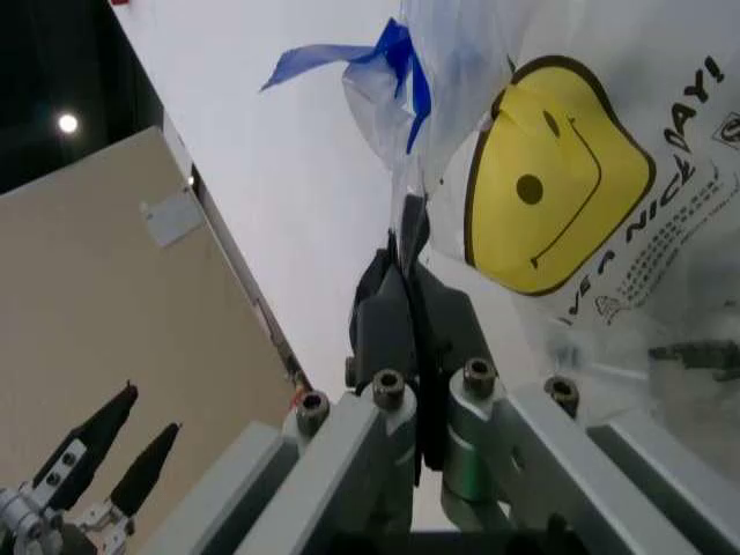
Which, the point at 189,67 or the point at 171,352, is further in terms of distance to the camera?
the point at 171,352

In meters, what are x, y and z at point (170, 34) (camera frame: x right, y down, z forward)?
(-0.435, -0.407, 0.817)

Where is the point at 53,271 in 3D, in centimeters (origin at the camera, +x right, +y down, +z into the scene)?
(-155.2, -3.7, 182.7)

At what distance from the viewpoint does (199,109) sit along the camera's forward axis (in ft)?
2.803

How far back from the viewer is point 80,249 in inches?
75.07

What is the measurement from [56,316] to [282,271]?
1584mm

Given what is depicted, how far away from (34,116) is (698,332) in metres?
4.529

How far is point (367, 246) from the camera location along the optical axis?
0.641 meters

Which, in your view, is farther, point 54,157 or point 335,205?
point 54,157

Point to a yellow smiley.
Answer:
[554,197]

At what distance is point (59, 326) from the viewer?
177.3 cm

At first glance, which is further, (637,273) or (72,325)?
(72,325)

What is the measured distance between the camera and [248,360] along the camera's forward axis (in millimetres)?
2155

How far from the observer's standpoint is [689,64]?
27.5 centimetres

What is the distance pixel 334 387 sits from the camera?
35.30 inches

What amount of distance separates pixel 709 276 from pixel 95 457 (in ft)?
1.567

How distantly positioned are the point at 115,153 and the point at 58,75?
180.3 cm

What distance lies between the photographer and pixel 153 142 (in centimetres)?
228.9
